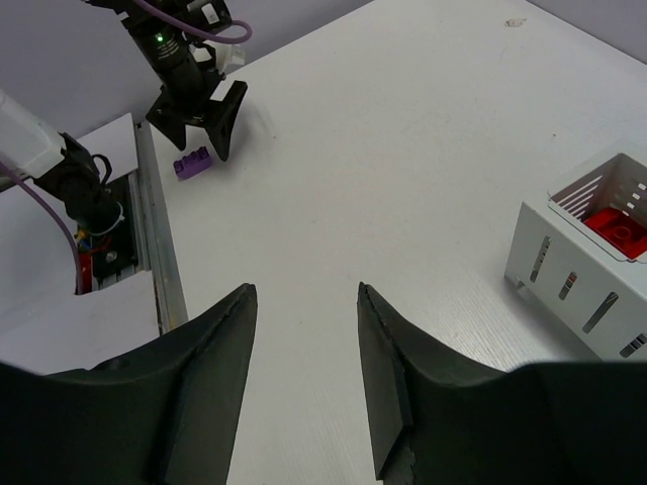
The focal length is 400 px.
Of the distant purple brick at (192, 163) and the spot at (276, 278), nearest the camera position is the spot at (276, 278).
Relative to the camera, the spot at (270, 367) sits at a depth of 45 centimetres.
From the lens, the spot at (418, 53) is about 67 centimetres away.
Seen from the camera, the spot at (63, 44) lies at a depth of 70 centimetres.
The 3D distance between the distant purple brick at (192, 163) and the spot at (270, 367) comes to 37 centimetres.
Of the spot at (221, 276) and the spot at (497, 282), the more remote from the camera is the spot at (221, 276).
